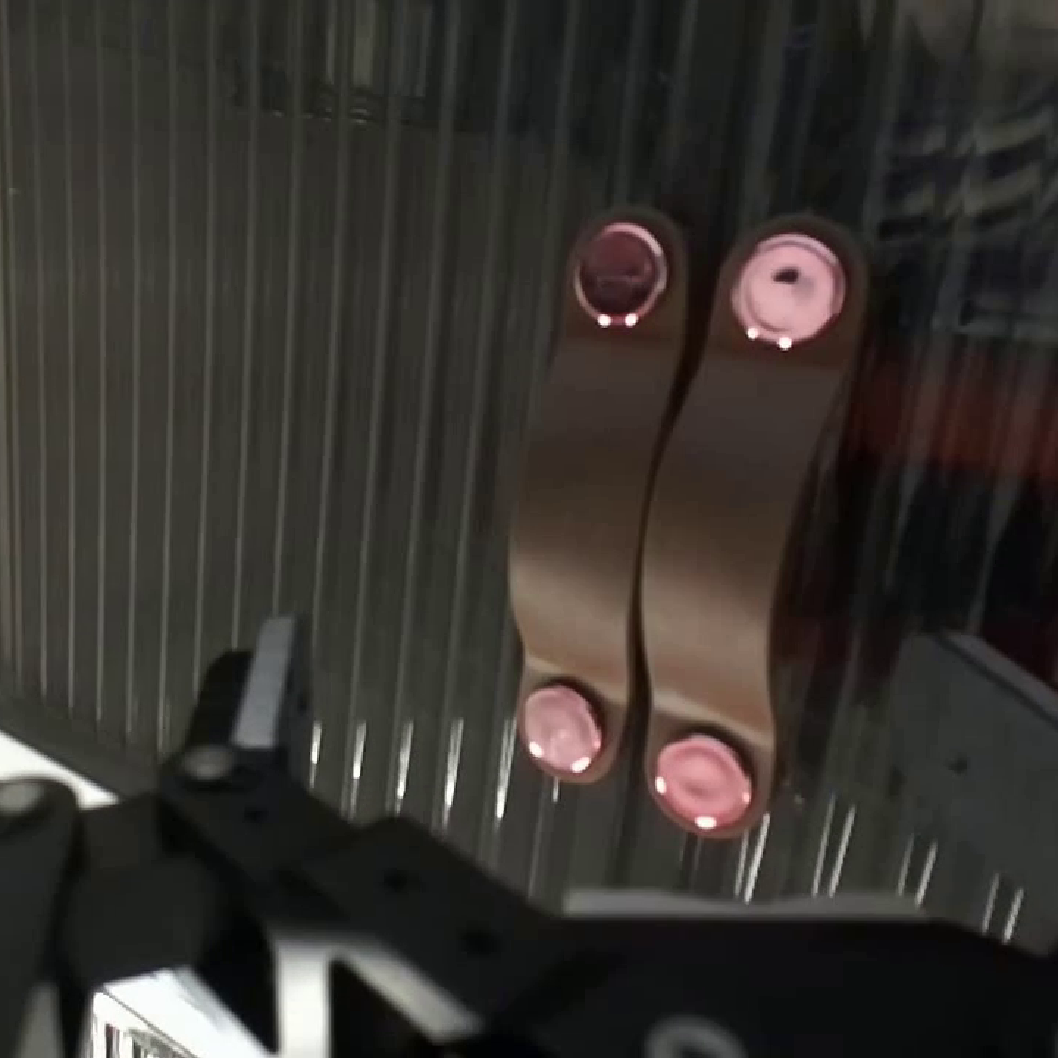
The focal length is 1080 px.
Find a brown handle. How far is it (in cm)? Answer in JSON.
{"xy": [785, 335], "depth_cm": 15.4}
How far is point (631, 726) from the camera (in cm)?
18.4
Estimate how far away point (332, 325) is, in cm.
21.3
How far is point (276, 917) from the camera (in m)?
0.10
